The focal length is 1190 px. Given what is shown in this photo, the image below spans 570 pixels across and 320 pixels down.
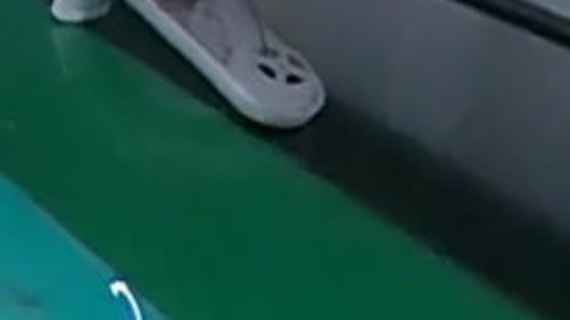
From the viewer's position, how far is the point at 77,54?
740mm

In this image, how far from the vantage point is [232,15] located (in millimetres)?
654

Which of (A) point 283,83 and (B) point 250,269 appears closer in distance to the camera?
(A) point 283,83

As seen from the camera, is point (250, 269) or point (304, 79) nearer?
point (304, 79)

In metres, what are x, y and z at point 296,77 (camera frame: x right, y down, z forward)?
(0.006, -0.042, 0.610)

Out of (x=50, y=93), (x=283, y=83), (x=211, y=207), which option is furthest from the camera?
(x=50, y=93)

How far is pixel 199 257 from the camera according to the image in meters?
0.711

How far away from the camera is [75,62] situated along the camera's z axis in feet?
2.442

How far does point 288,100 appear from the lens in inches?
23.81

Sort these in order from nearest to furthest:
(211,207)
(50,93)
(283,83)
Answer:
(283,83) → (211,207) → (50,93)

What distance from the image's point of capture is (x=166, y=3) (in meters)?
0.672

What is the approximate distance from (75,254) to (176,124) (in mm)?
264

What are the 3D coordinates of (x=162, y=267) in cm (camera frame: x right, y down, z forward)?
(-7.5, 6.5, 71.9)

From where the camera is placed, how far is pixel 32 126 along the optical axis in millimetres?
766

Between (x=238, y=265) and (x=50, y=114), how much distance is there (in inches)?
6.74

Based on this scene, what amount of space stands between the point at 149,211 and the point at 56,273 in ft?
0.909

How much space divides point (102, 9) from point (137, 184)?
0.359ft

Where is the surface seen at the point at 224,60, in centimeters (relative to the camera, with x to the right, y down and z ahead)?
(-3.2, -5.2, 62.7)

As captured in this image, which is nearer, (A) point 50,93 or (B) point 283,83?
(B) point 283,83

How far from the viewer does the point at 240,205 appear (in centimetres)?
67.9

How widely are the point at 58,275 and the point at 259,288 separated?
0.812 feet

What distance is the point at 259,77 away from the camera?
2.031 feet
